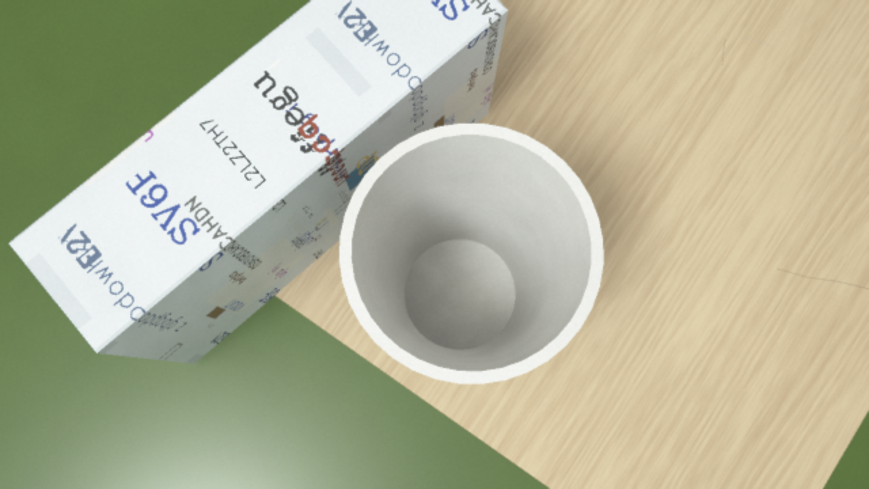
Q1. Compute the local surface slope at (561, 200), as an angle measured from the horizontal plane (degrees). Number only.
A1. 84

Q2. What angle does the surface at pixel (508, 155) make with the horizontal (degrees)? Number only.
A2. 84

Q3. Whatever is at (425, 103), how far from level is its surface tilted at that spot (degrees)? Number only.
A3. 90

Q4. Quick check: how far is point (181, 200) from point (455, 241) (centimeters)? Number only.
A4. 11.4

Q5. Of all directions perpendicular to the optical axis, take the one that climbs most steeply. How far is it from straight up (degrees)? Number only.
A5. 80

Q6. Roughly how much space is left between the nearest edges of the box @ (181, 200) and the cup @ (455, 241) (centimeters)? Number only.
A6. 1.3

